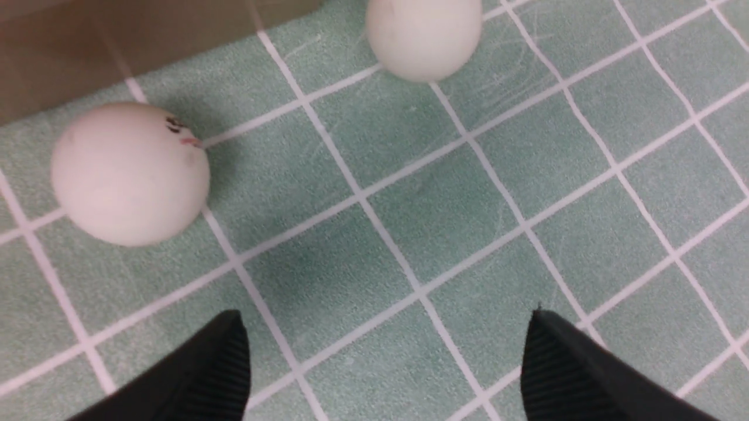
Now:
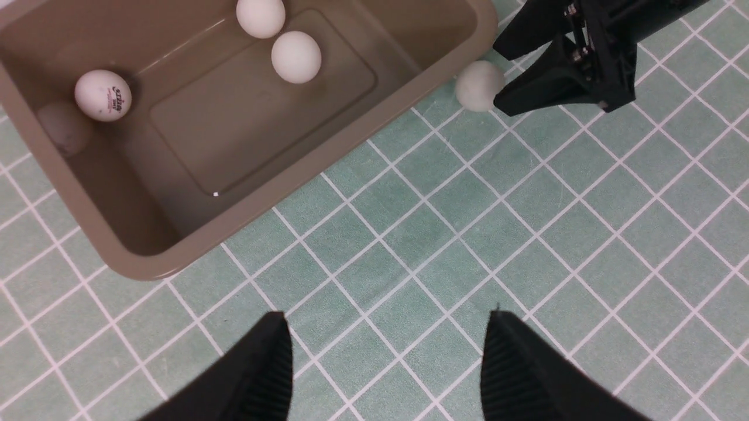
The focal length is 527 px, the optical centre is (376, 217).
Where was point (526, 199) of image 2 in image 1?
[476, 304]
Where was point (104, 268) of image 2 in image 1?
out of view
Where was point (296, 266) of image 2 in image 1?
out of view
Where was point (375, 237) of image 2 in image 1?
[73, 343]
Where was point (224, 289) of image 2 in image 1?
out of view
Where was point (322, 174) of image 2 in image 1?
out of view
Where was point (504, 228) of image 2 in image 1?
[412, 367]
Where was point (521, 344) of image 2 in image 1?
on the gripper
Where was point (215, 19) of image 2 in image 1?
out of view
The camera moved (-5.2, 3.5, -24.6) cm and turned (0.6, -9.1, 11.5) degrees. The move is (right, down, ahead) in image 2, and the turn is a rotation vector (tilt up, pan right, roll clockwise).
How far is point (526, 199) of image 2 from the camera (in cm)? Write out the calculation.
Match in image 1: (476, 304)
Lens distortion: small
Corrected for the turn = (476, 304) rotated by (-0.6, 9.1, -11.5) degrees = (583, 282)
Disparity in y = 282 − 199 = 83 px
Pixels from centre = 282 − 217 = 65 px
Depth = (focal length × move down − pixels from centre × move ahead) / disparity = (527 × 3.5 − 65 × (-24.6)) / 83 = (1844.5 − (-1599)) / 83 = 3443.5 / 83 = 41.5 cm
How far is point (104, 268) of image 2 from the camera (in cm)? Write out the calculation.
Match in image 1: out of view, so can't triangulate
Depth by eye ≈ 40.0 cm
